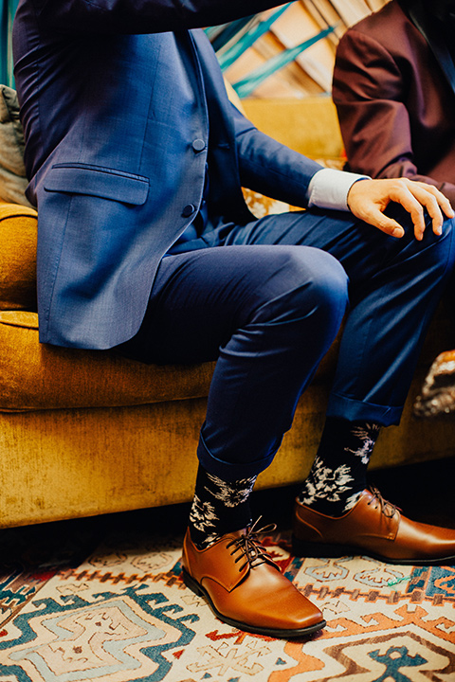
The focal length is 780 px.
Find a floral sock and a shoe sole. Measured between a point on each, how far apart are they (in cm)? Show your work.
Floral sock: pixel (339, 466), depth ≈ 133.8 cm
Shoe sole: pixel (245, 625), depth ≈ 118.7 cm
Offset across the image ≈ 27.3 cm
Depth offset = 133.8 - 118.7 = 15.1 cm
Distance = √(offset across the image² + depth offset²) = √(27.3² + 15.1²) = 31.2 cm
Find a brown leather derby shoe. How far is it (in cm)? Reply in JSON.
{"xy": [248, 587], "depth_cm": 120.5}
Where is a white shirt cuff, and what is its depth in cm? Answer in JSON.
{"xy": [332, 188], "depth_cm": 137.3}
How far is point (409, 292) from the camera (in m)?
1.347
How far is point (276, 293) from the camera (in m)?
1.145
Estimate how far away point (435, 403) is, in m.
0.897
